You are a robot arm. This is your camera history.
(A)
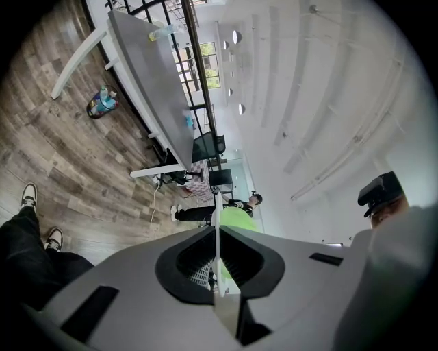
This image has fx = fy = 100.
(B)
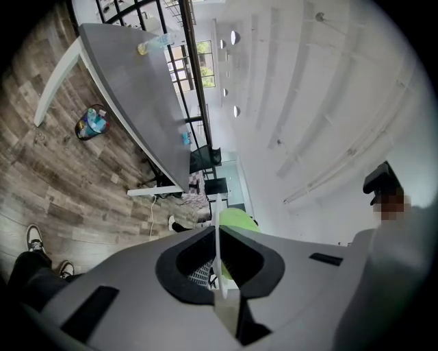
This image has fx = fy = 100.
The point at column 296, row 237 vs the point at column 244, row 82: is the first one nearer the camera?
yes
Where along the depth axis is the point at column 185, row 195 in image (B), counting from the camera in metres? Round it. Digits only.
1.6
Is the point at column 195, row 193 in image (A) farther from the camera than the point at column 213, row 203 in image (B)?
no
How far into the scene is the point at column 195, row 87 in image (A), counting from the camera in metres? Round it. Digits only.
5.1
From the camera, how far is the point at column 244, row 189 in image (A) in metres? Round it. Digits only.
5.0
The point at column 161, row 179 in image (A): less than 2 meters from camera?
yes
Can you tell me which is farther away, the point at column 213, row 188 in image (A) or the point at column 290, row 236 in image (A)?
point at column 290, row 236 in image (A)
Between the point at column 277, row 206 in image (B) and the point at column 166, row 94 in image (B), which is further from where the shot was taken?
point at column 277, row 206 in image (B)
